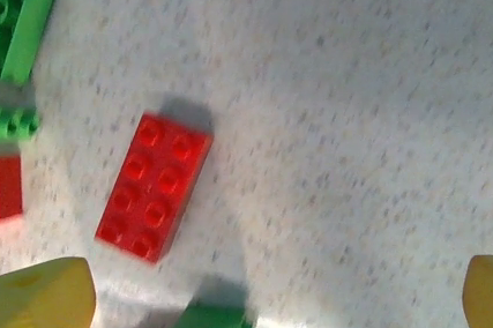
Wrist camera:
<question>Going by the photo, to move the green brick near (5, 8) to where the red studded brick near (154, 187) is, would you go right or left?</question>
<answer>right</answer>
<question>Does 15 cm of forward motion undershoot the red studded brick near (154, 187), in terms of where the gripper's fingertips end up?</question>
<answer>no</answer>
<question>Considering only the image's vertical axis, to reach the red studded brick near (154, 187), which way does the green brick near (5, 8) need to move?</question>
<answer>down</answer>
